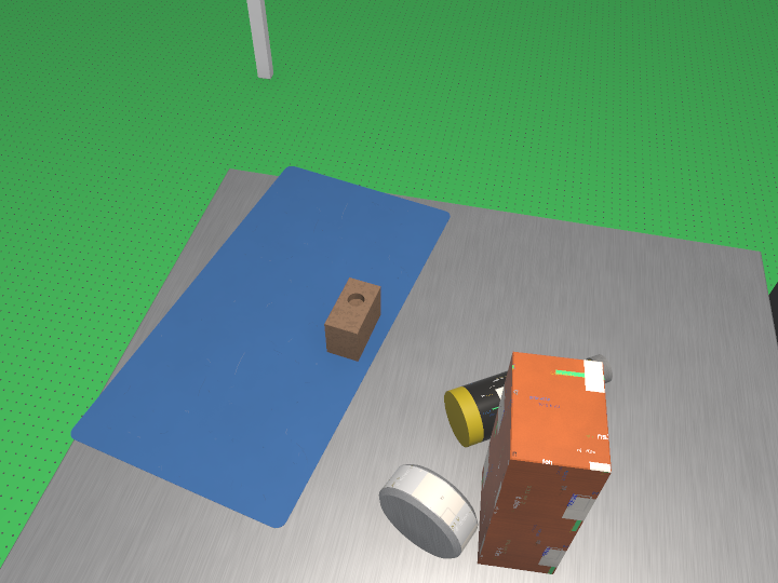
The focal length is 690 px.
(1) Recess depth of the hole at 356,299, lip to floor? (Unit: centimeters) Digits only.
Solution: 1.0
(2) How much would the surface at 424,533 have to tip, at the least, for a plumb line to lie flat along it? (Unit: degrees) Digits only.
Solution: 0
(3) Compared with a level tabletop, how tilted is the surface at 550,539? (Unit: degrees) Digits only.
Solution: 90
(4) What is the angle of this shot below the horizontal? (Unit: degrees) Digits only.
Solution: 50
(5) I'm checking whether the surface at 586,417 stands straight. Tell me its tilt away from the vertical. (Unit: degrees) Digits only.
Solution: 90
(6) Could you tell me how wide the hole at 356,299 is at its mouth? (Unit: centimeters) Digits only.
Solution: 1.8
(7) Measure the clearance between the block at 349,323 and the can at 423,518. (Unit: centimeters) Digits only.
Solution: 15.4
